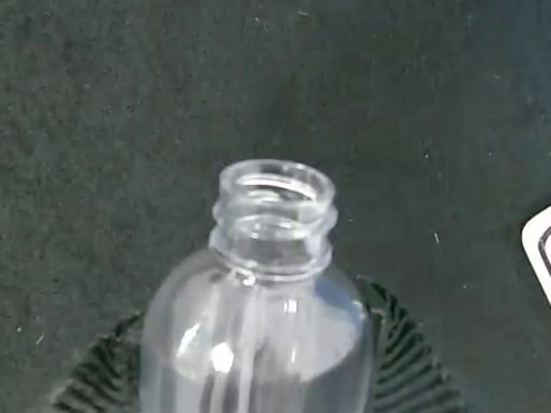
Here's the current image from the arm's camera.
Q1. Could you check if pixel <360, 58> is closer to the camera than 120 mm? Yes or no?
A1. no

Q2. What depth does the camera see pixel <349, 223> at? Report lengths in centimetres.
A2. approx. 19.2 cm

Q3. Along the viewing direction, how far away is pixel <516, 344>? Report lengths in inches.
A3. approx. 8.0 in

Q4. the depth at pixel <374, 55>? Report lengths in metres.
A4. approx. 0.189 m

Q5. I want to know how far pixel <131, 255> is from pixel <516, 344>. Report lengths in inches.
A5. approx. 5.2 in

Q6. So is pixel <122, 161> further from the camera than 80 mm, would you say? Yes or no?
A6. yes

